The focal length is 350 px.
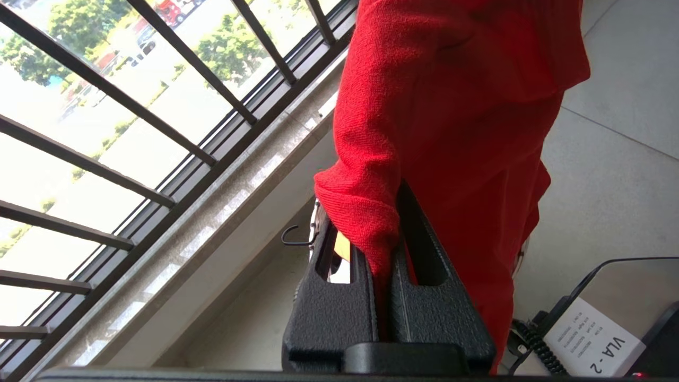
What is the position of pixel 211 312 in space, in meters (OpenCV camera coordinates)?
(-0.360, 0.325, 0.961)

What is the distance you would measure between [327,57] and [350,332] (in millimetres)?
805

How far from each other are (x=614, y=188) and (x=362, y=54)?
0.936 m

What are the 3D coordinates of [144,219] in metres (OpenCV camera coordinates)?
(-0.438, 0.051, 0.766)

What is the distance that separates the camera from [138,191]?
68.1 cm

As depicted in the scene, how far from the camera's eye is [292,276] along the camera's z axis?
3.170ft

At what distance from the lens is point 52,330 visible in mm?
729

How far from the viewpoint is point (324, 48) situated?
79.4cm

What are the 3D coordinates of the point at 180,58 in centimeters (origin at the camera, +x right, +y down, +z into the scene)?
(-29.3, -25.4, 62.6)

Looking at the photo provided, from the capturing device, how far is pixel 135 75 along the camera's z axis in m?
0.592

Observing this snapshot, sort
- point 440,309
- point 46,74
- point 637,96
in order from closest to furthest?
1. point 440,309
2. point 46,74
3. point 637,96

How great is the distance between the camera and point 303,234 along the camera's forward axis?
979 millimetres

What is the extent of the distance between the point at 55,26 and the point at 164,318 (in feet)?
2.108

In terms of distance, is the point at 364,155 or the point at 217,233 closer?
the point at 364,155

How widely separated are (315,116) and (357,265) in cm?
74.1

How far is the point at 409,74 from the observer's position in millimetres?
96

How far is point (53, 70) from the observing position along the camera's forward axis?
1.661ft

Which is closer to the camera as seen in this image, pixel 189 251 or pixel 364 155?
pixel 364 155

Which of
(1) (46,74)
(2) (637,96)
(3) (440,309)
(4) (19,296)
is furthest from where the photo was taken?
(2) (637,96)

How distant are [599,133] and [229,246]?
95.3cm

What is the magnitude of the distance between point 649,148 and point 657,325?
1.668ft

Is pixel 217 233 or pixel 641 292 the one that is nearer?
pixel 641 292

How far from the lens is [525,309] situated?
0.750 m
